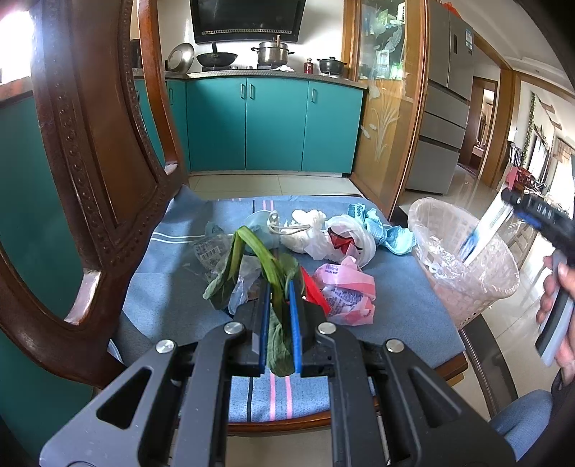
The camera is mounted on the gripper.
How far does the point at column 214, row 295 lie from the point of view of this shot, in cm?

15.1 centimetres.

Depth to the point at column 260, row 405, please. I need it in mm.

144 millimetres.

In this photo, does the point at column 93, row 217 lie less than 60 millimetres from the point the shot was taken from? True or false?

False.

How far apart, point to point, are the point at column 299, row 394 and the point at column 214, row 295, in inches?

4.7 inches.

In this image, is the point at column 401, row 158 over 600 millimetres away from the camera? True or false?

True.

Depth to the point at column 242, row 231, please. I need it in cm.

13.2 centimetres.

